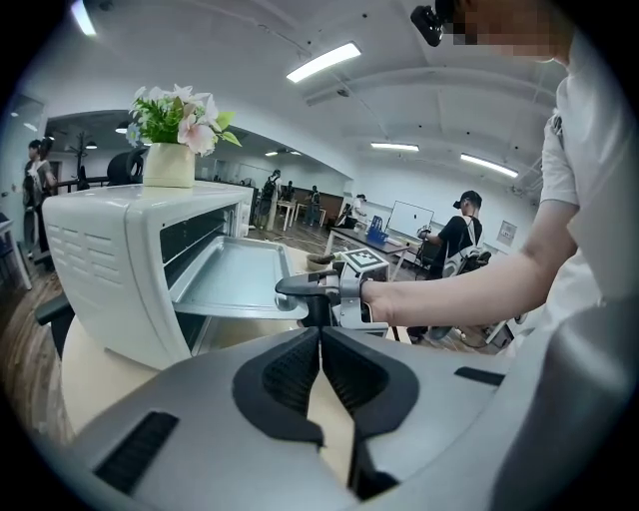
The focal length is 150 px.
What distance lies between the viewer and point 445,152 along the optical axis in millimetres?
2655

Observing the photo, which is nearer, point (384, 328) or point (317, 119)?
point (384, 328)

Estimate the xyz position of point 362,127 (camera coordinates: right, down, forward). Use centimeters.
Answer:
(113.1, -333.5, 315.3)

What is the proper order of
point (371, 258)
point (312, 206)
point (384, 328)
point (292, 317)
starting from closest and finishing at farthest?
1. point (384, 328)
2. point (292, 317)
3. point (371, 258)
4. point (312, 206)

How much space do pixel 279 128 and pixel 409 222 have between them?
4236 millimetres

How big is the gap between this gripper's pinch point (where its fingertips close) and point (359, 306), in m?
0.10

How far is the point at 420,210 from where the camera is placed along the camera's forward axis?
3.74 meters

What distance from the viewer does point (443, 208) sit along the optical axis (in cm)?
334.8

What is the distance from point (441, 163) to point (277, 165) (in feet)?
16.59

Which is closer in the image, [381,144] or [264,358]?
[264,358]

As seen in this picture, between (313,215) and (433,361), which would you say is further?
(313,215)

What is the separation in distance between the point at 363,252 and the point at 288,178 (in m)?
5.38

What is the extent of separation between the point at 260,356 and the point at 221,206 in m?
0.28

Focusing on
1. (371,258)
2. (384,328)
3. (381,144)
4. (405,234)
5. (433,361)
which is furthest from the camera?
(405,234)

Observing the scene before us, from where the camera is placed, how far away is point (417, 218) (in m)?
3.81

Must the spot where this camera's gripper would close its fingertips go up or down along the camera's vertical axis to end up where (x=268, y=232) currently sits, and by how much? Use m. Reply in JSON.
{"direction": "up", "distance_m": 0.605}

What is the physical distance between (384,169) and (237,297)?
5.38 metres

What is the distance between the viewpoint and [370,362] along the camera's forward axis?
60 mm

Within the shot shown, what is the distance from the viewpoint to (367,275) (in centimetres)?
23.3

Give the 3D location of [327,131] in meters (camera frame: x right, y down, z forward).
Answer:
(0.233, -3.465, 3.516)

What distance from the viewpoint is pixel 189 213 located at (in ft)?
0.47

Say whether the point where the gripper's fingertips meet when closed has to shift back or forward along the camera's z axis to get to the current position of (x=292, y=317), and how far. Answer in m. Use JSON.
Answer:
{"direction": "forward", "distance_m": 0.102}

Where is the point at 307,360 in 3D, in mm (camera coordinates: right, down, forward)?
(-8, 70, 87)

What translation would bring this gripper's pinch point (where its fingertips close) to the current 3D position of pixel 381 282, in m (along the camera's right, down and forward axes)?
(0.089, -0.009, 0.111)

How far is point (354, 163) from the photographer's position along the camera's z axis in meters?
4.67

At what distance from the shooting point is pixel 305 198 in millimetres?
5086

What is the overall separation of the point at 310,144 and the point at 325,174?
5.172 feet
